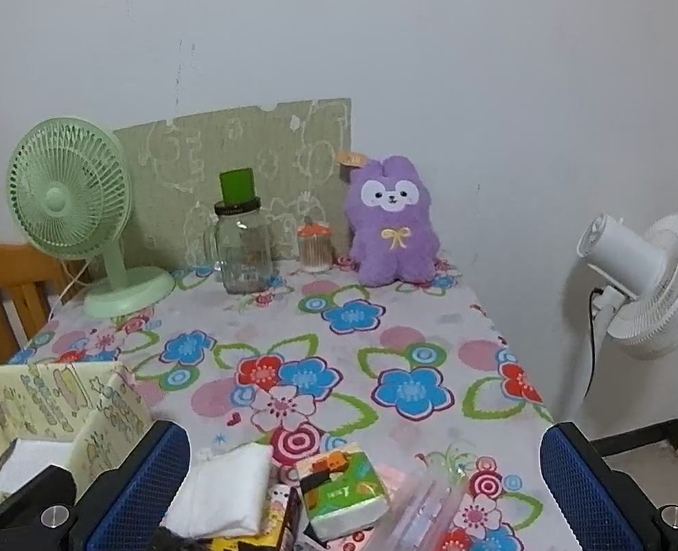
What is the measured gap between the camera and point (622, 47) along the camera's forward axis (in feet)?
2.005

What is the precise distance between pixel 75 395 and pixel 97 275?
1.795ft

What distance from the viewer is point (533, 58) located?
2.091ft

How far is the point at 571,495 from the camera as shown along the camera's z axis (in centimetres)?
8.1

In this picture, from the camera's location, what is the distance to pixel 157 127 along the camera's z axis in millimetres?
681

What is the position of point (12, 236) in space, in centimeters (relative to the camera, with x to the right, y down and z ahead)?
(-72.5, -10.0, 72.9)

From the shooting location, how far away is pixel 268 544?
22.8 centimetres

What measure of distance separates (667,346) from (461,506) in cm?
52.9

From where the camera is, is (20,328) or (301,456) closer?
(301,456)

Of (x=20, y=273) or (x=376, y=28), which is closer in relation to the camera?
(x=376, y=28)

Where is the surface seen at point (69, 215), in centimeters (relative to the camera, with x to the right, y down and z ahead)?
(-37.8, -9.0, 50.3)

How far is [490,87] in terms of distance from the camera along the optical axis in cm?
66.3

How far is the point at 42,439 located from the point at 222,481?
0.784 ft

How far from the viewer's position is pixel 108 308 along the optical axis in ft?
2.020

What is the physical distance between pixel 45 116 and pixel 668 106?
127.7 centimetres

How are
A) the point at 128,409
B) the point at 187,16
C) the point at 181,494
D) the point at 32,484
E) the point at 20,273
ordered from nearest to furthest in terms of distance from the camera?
1. the point at 32,484
2. the point at 181,494
3. the point at 128,409
4. the point at 187,16
5. the point at 20,273

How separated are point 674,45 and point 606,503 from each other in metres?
1.008

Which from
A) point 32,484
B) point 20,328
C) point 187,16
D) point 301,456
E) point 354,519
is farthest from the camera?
point 20,328

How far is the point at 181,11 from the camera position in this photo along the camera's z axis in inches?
23.63

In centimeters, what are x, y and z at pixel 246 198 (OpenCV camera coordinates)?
(-13.6, -11.4, 60.8)

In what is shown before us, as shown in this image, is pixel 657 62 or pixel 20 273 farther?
pixel 20 273

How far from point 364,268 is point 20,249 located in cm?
72.0

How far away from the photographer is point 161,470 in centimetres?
9.0
